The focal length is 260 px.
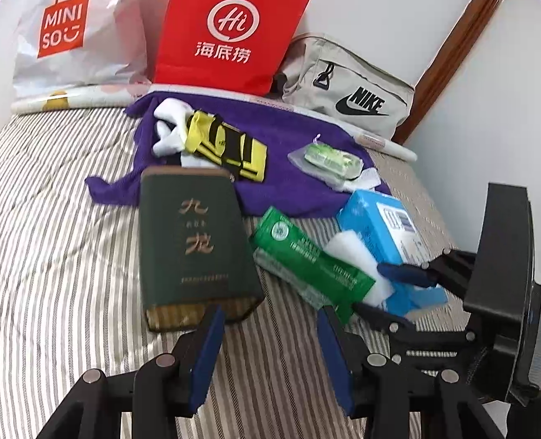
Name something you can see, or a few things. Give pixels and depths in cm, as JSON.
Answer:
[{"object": "white sock", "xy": [182, 135], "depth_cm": 25.8}, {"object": "yellow-and-black pouch", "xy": [229, 151], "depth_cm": 28.4}]

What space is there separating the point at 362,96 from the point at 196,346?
54.6 cm

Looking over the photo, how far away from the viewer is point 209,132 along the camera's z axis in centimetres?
27.9

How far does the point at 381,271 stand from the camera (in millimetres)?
218

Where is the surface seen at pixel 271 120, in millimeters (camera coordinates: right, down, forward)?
(2, -168, 411)

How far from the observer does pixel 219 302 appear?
5.76 inches

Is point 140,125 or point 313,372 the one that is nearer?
point 313,372

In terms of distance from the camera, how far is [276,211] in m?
0.250

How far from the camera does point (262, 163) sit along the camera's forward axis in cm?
30.5

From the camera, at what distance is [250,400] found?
0.160m

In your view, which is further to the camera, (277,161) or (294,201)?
(277,161)

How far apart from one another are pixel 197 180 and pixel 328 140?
0.309 meters

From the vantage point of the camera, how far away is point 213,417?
14.2 cm

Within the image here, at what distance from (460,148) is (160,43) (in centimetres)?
76.5

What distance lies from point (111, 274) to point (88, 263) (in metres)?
0.026

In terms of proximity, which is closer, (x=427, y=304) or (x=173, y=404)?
(x=173, y=404)

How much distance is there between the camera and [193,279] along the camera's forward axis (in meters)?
0.145

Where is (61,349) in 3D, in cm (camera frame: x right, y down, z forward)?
(-16.1, 9.3, 12.7)
